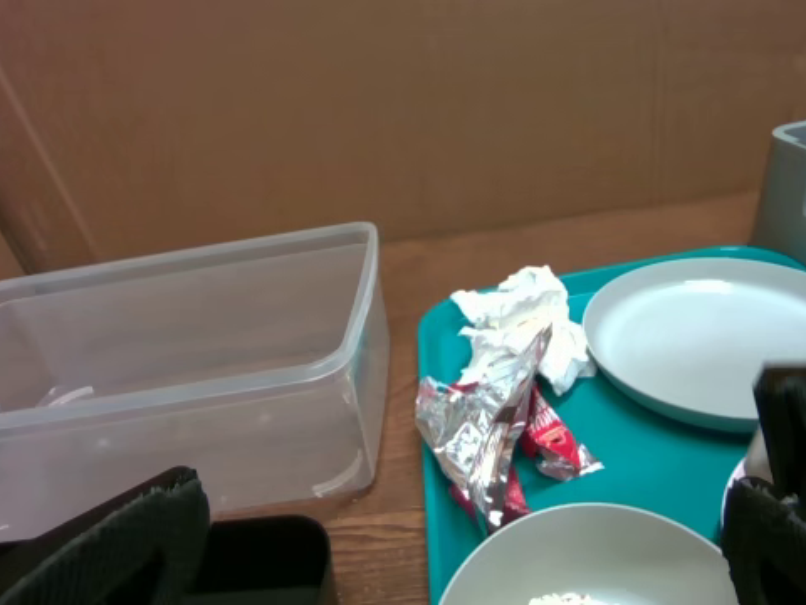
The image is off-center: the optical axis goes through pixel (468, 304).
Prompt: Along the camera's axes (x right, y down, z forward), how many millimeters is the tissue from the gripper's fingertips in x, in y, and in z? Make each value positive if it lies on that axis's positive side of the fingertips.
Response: (31, -29, 271)

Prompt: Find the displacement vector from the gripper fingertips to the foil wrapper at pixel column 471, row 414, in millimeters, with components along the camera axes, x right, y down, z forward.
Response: (3, 24, 194)

